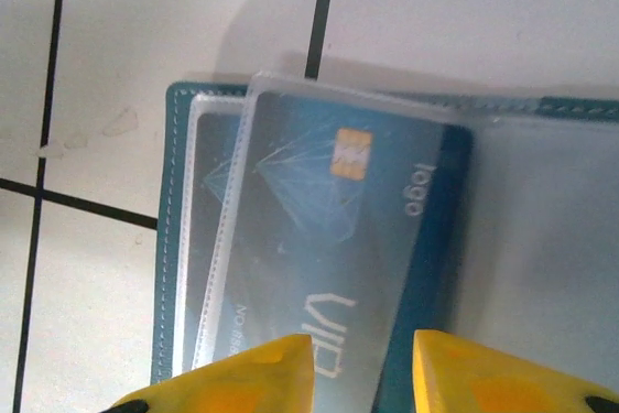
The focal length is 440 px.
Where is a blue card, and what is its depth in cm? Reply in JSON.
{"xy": [350, 192], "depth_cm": 10.5}
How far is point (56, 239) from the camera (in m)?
0.151
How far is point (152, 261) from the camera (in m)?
0.137
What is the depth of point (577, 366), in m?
0.096
